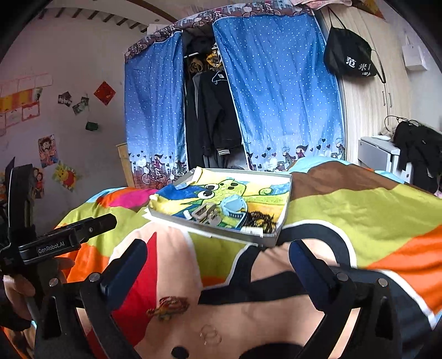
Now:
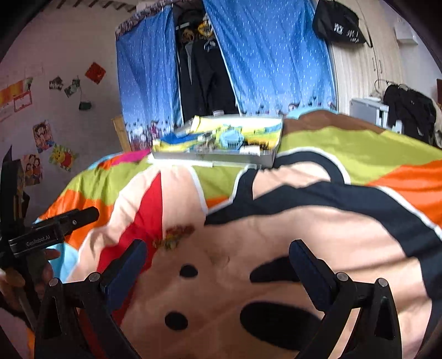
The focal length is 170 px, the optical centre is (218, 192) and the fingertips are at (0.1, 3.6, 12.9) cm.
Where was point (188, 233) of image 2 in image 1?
[182, 308]
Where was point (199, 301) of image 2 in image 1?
out of view
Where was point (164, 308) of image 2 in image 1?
out of view
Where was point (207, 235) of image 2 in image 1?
[200, 314]
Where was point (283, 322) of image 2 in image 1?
out of view
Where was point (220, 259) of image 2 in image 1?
[211, 339]
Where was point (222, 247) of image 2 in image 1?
[215, 327]
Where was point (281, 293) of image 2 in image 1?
out of view
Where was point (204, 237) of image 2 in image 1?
[197, 316]
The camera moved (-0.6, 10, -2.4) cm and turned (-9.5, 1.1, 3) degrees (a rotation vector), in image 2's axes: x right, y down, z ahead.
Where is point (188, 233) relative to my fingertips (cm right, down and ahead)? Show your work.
In image 1: (182, 308)
Lens distortion: too large to triangulate
Estimated depth ≈ 31.6 cm
Right of the camera ≈ -5.6 cm
Down from the camera ≈ 7.9 cm
From the fingertips = (right, down, depth) - fingertips = (-5.6, 7.9, 31.6) - (0.1, 3.6, 12.9) = (-5.7, 4.3, 18.7) cm
Would closing now pinch that exact spot? no
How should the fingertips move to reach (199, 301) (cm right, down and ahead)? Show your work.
In image 1: out of view, so can't triangulate
Estimated depth ≈ 19.0 cm
Right of the camera ≈ -2.5 cm
Down from the camera ≈ 14.4 cm
From the fingertips = (right, down, depth) - fingertips = (-2.5, 14.4, 19.0) - (0.1, 3.6, 12.9) = (-2.6, 10.8, 6.1) cm
Would closing now pinch that exact spot? no
